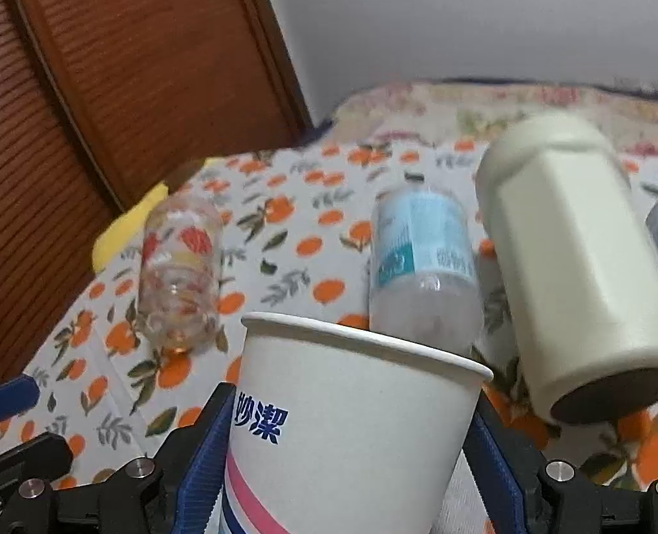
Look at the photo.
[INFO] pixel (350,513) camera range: 73 millimeters.
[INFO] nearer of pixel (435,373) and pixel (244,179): Pixel (435,373).
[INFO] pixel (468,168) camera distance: 318 millimeters.
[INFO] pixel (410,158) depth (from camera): 354 millimeters.
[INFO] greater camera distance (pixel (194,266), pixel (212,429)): Pixel (194,266).
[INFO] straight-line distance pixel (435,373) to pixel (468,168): 279 millimeters.
